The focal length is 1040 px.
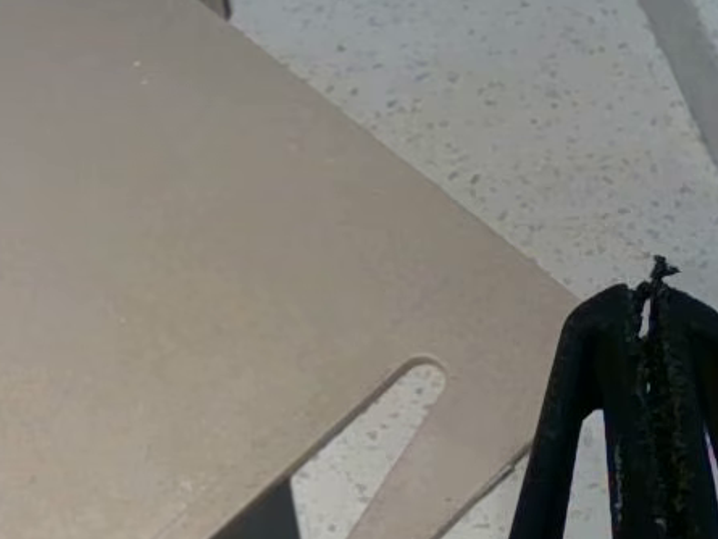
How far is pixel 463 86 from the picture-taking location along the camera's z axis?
396mm

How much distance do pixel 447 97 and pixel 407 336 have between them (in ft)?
0.337

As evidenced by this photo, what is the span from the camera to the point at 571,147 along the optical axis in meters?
0.374

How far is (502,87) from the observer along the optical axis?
39.3cm

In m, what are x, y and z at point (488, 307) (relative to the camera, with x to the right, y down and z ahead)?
(0.043, 0.013, 0.341)

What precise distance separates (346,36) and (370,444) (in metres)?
0.172

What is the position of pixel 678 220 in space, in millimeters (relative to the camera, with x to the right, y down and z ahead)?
(111, -17, 352)

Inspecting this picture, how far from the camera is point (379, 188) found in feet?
1.223

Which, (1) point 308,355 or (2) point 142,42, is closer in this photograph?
(1) point 308,355

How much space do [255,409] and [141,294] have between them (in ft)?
0.197

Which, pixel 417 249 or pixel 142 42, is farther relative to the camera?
pixel 142 42

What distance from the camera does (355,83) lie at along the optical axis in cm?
40.4

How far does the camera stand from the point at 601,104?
38.3cm

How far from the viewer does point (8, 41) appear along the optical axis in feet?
1.430

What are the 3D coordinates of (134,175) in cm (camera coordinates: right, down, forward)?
(-7.7, -3.2, 39.2)

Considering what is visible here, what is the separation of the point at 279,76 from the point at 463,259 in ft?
0.355

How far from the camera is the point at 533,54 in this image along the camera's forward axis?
1.312 ft

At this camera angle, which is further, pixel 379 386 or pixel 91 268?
pixel 91 268

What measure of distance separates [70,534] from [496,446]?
5.06 inches

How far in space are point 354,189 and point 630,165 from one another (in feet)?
0.321

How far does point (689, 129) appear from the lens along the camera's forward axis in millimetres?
371

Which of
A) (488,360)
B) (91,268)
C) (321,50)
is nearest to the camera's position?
(488,360)

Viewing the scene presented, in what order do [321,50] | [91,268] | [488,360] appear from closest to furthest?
1. [488,360]
2. [91,268]
3. [321,50]
